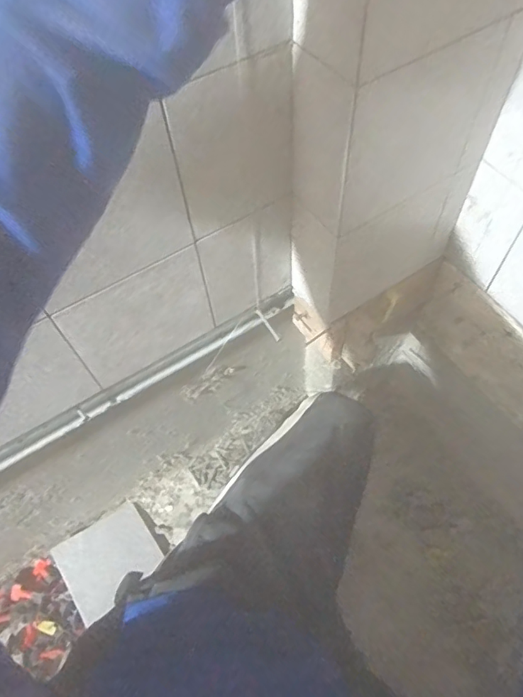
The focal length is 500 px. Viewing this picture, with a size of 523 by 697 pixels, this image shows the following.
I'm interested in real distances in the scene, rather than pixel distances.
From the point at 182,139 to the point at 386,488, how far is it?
2.200 feet

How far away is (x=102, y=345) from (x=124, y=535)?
43.4 centimetres

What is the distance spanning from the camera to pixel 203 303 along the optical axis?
0.54 meters

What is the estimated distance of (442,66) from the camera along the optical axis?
1.213 feet

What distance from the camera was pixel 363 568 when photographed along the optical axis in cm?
80.1

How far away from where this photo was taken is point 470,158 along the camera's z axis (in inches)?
19.37

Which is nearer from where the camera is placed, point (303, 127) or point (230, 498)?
point (303, 127)

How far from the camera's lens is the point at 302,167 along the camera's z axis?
0.46 metres

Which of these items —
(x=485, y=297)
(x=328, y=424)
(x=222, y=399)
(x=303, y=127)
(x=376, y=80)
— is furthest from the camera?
(x=222, y=399)

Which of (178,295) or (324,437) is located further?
(324,437)

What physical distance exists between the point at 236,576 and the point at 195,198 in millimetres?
396

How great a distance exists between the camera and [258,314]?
63.0cm

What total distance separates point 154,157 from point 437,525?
27.68 inches

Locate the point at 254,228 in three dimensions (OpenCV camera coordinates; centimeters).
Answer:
(-0.7, -12.1, 49.8)

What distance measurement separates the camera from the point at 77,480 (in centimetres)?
70.4

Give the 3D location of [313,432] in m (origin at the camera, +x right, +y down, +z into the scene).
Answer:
(0.067, 0.109, 0.636)

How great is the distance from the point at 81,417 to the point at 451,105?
0.49 meters

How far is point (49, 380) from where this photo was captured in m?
0.48

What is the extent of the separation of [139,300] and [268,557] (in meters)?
0.31

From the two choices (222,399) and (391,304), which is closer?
(391,304)

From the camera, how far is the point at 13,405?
0.48 meters

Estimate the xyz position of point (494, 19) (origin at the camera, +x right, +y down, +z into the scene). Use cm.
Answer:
(17.1, -24.3, 36.5)

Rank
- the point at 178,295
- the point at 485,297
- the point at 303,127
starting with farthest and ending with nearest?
the point at 485,297 > the point at 178,295 > the point at 303,127
